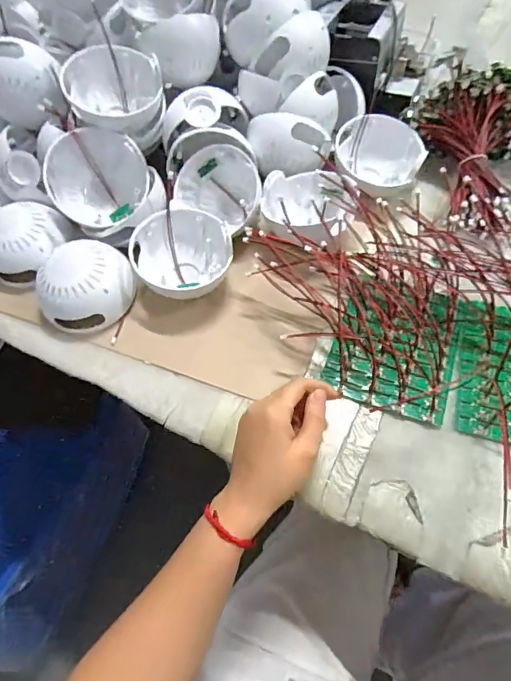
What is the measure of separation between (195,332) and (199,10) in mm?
385

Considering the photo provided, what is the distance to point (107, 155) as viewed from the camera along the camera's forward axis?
1.756 feet

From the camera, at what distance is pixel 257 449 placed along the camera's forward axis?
383 mm

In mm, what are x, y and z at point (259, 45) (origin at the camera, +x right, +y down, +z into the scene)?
(5, -361, 551)

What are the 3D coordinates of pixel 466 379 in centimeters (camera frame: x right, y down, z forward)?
(21.9, 4.0, 46.7)

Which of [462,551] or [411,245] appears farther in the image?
[411,245]

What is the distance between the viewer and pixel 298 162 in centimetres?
57.7

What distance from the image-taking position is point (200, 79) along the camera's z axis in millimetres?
572

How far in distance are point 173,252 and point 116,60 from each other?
0.241 metres

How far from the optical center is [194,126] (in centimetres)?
53.7

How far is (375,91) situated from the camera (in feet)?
2.071

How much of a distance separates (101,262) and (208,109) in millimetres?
228

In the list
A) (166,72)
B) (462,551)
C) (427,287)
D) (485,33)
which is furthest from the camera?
(485,33)

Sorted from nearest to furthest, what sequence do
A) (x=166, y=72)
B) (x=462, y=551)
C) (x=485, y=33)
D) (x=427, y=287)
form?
(x=462, y=551)
(x=427, y=287)
(x=166, y=72)
(x=485, y=33)

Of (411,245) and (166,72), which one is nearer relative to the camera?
(411,245)

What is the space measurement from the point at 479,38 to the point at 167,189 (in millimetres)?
688

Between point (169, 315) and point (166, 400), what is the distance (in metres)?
0.110

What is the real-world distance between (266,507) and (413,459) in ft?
0.494

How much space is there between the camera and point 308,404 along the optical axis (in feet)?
1.341

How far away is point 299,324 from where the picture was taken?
1.645 feet

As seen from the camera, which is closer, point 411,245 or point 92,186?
point 411,245

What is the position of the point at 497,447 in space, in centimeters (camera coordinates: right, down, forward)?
(23.2, 10.3, 43.3)

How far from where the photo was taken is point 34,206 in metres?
0.541
